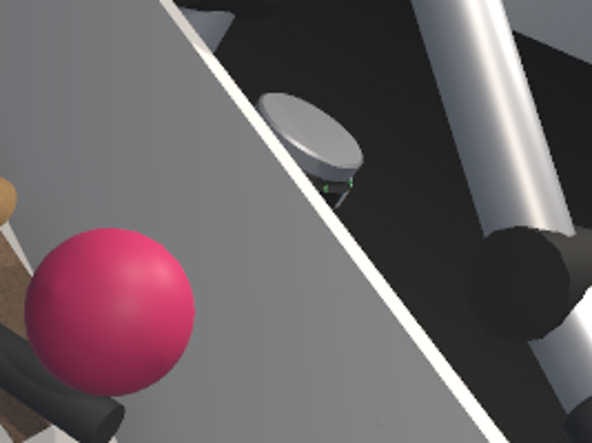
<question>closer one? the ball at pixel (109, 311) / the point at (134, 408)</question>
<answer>the ball at pixel (109, 311)</answer>
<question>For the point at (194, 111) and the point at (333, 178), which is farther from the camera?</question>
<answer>the point at (333, 178)</answer>
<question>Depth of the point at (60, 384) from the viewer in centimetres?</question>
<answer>around 46.8 centimeters</answer>
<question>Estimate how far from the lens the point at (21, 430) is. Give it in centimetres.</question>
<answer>around 50.7 centimeters</answer>
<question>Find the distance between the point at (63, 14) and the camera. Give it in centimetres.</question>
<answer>around 65.1 centimeters</answer>
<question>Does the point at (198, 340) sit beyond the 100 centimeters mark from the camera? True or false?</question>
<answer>false</answer>
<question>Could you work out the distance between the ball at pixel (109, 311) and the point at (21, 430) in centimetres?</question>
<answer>around 11.0 centimeters</answer>
